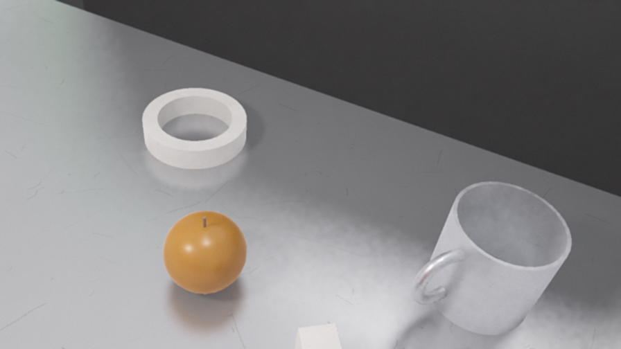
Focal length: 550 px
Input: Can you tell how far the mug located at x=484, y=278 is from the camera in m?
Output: It's about 0.403 m away.
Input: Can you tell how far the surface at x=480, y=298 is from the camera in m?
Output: It's about 0.417 m away.
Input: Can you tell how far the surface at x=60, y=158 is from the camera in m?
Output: It's about 0.536 m away.
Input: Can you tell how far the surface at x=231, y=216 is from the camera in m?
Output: It's about 0.506 m away.
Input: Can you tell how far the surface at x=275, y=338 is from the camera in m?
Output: It's about 0.421 m away.
